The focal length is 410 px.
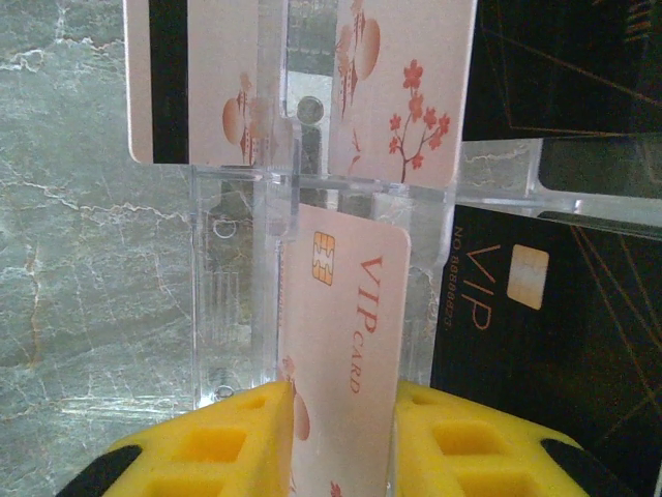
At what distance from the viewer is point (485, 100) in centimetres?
8.5

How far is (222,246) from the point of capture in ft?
0.444

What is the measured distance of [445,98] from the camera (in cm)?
6.6

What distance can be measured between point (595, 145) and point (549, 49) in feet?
0.065

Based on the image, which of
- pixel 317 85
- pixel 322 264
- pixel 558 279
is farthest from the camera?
pixel 317 85

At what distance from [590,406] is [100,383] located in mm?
146

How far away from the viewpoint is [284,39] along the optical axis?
11.8 cm

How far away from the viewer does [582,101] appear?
65 millimetres

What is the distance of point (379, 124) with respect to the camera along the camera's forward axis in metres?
0.083

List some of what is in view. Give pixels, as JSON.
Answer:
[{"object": "clear stand", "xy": [233, 312]}]

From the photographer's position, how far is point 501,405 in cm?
8.1

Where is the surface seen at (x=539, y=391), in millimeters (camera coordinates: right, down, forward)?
(37, 26, 72)

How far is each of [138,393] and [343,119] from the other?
11.9cm

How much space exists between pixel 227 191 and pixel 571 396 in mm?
108

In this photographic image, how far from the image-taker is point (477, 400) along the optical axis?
0.287 ft

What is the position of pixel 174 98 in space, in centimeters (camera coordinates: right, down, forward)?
(-3.4, -3.1, 8.5)

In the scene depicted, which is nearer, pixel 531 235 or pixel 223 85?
pixel 531 235

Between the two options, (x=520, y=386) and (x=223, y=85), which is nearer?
(x=520, y=386)
